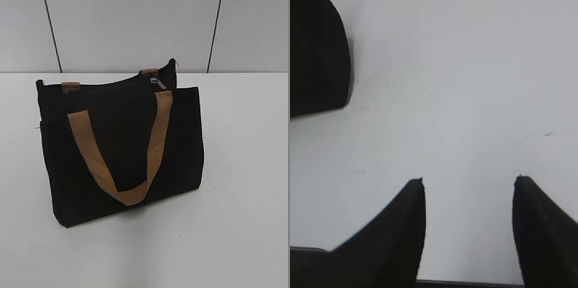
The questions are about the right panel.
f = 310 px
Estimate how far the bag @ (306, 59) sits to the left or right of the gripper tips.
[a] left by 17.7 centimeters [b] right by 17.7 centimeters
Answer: a
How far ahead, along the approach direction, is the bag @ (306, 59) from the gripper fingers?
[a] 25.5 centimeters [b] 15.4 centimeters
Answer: a
